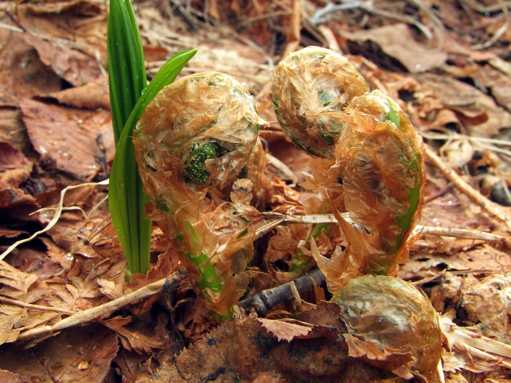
Need the farther of the green grass blade at (130, 178) and the brown leaf with veins at (67, 136) from the camera.
=> the brown leaf with veins
the dry stick at (108, 306) vs pixel (4, 34), which is further away
=> pixel (4, 34)
What's the distance from my viewpoint to pixel (373, 300)?
=> 13.0 cm
Pixel (69, 243) is how far from the camera?
=> 18.5 cm
Say how far the brown leaf with veins at (67, 136) is from the green grass blade at (130, 178).
=> 9.3 cm
